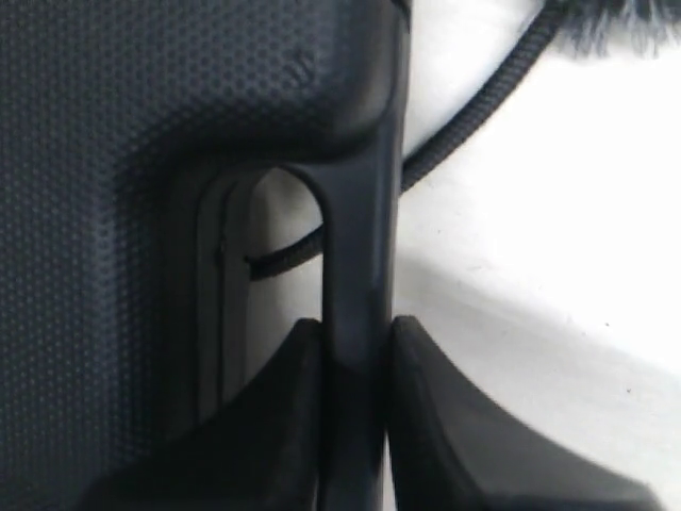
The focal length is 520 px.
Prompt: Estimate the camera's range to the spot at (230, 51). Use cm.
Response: 9 cm

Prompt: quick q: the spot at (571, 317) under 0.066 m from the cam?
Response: no

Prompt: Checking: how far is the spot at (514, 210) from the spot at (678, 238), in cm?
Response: 4 cm

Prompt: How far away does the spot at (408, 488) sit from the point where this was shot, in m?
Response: 0.09 m

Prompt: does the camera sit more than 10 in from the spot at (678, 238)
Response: no

